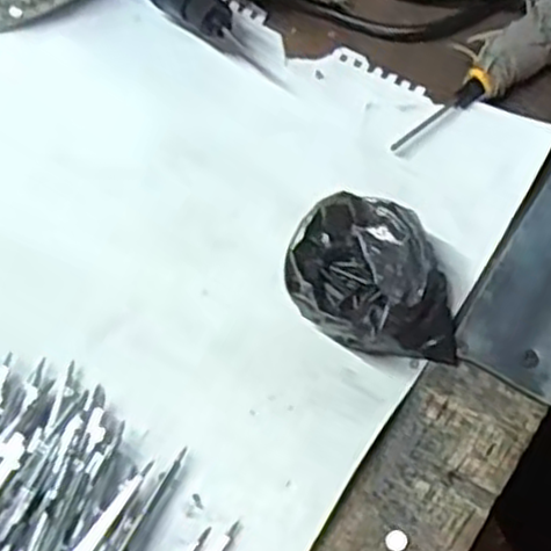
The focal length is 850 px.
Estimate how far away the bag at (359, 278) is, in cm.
37.1
